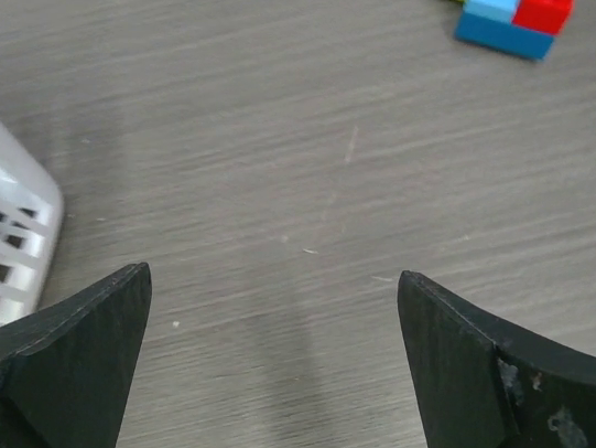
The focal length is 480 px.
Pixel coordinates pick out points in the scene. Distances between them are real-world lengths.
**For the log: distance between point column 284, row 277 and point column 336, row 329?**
45 millimetres

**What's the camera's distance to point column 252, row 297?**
299 millimetres

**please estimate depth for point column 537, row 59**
349 millimetres

